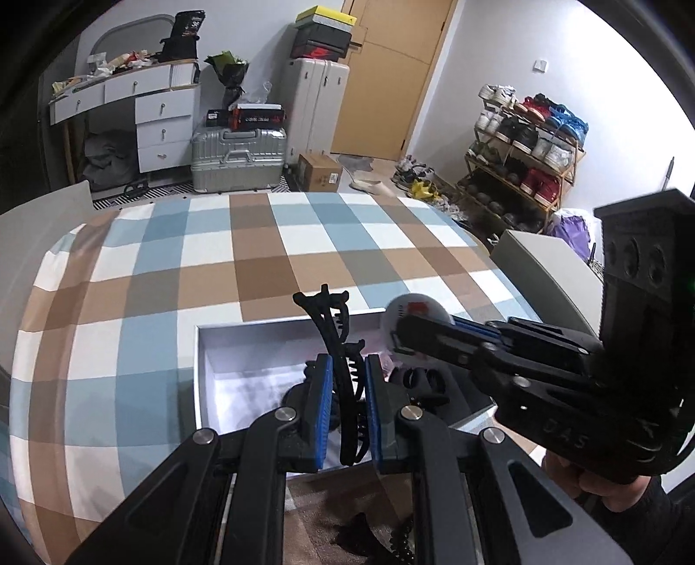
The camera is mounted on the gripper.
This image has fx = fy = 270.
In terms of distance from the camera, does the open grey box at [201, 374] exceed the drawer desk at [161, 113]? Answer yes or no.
no
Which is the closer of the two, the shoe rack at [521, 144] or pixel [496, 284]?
pixel [496, 284]
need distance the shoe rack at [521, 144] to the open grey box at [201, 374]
around 60.5 inches
